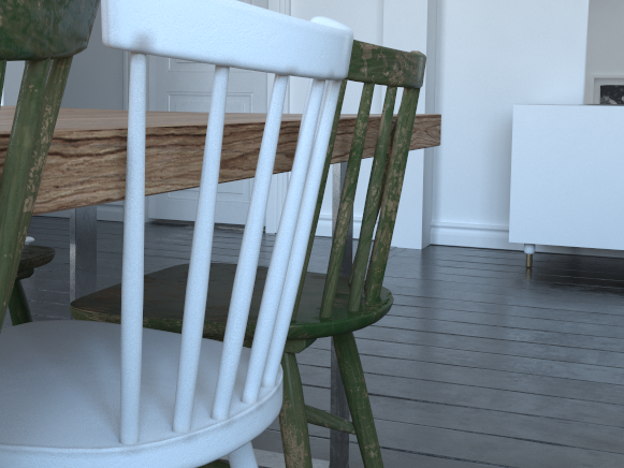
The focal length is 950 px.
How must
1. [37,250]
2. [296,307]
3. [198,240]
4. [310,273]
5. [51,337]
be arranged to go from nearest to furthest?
[198,240] → [51,337] → [296,307] → [310,273] → [37,250]

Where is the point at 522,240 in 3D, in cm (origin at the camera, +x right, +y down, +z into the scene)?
(93, 3, 421)

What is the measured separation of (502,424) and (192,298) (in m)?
1.55

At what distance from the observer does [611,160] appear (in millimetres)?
4030

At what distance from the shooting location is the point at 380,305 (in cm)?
140

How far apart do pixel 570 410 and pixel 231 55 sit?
1806mm

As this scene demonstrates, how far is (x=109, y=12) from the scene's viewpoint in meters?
0.71

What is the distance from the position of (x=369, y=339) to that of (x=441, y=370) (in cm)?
38

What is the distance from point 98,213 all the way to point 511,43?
260 cm

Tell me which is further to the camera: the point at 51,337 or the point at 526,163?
the point at 526,163

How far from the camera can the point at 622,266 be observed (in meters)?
4.36

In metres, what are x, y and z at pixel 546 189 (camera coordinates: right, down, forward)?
(1.02, -0.20, 4.14)

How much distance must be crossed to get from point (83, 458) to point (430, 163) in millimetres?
4114

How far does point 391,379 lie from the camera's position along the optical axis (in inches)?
101

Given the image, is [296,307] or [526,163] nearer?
[296,307]

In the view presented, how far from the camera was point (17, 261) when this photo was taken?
25.4 inches

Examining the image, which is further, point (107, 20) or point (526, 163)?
point (526, 163)

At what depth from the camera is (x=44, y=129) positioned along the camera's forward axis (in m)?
0.63

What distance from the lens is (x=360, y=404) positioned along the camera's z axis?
158cm

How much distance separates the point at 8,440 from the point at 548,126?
357cm

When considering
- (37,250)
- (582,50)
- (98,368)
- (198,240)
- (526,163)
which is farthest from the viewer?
(582,50)

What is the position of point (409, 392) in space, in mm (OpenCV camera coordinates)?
(249, 403, 2453)

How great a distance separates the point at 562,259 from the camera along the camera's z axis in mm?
4540
